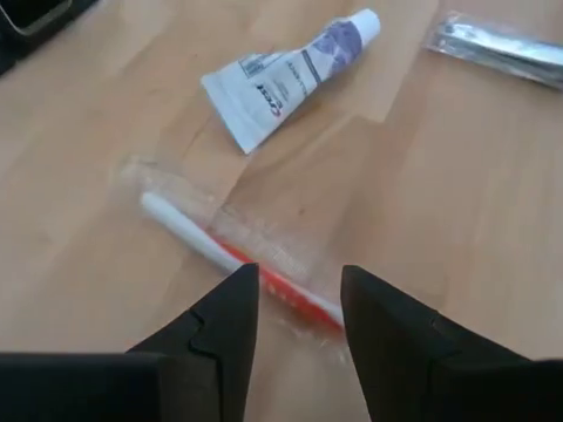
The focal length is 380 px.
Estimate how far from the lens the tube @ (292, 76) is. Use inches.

That's 7 in.

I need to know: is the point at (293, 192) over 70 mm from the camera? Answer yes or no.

Yes

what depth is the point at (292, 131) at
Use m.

0.18 m or so.

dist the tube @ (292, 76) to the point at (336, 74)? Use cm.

I get 4 cm.

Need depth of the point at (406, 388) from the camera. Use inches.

Roughly 3 in from the viewpoint.

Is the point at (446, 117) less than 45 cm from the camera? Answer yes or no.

Yes

